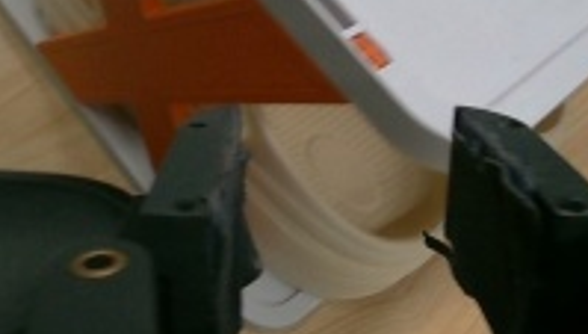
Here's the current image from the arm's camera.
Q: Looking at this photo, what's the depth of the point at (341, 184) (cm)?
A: Approximately 28.2 centimetres.
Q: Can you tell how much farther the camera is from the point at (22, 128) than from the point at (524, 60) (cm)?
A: Approximately 13.7 centimetres.
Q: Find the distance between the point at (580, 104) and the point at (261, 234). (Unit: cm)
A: Approximately 25.2 centimetres.
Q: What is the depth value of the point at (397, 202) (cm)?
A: Approximately 28.1 centimetres.
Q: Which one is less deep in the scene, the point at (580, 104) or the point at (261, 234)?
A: The point at (261, 234).
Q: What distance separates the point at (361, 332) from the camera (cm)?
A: Approximately 29.5 centimetres.
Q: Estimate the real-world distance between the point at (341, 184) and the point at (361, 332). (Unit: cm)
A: Approximately 7.0 centimetres.
